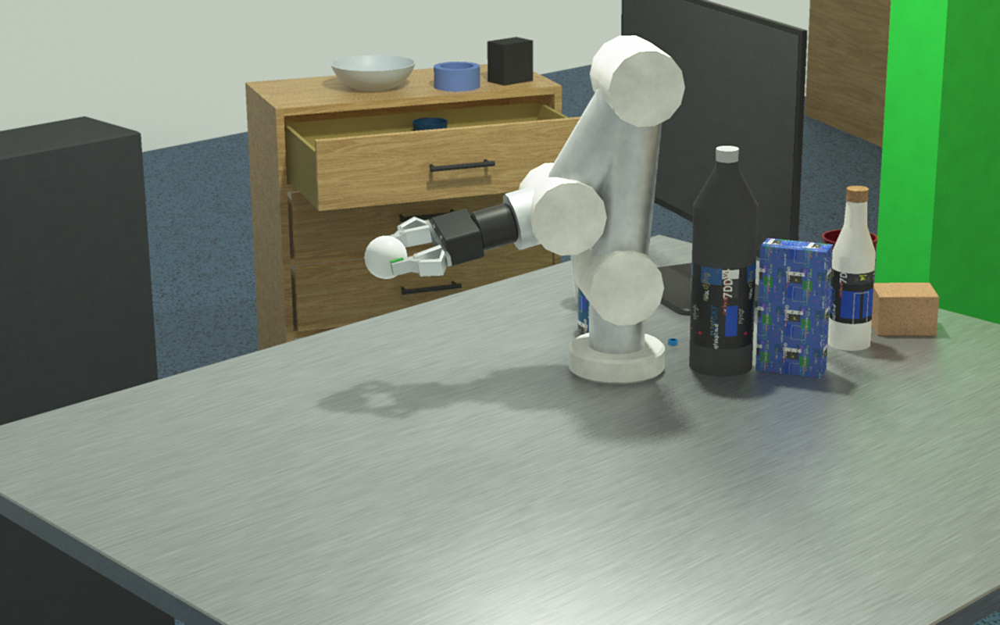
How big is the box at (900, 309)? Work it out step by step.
Actual size ≈ 9.4 cm
Edge pixels: (873, 309), (937, 309)
Size in pixels = 937 - 873 = 64 px
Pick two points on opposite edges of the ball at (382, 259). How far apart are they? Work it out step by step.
Actual size ≈ 5.6 cm
Edge pixels: (373, 274), (395, 238)
Size in pixels = √((395 - 373)² + (274 - 238)²) = 42 px
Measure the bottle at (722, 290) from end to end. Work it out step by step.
Actual size ≈ 31.7 cm
Edge pixels: (720, 376), (727, 146)
Size in pixels = √((727 - 720)² + (376 - 146)²) = 230 px
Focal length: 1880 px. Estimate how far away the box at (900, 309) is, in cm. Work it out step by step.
Depth = focal length · actual size / size in pixels = 1880 · 9.4 / 64 = 276.1 cm
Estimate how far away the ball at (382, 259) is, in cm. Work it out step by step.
Depth = focal length · actual size / size in pixels = 1880 · 5.6 / 42 = 250.7 cm
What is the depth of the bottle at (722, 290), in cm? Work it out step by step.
Depth = focal length · actual size / size in pixels = 1880 · 31.7 / 230 = 259.1 cm
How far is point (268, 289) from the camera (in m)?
4.320
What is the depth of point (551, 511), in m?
2.165
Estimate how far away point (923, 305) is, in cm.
272.4
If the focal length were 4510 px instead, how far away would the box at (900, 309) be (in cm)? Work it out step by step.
Depth = focal length · actual size / size in pixels = 4510 · 9.4 / 64 = 662.4 cm
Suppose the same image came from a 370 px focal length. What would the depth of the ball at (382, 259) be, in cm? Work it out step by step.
Depth = focal length · actual size / size in pixels = 370 · 5.6 / 42 = 49.3 cm
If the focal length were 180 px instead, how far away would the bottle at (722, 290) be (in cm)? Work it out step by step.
Depth = focal length · actual size / size in pixels = 180 · 31.7 / 230 = 24.8 cm
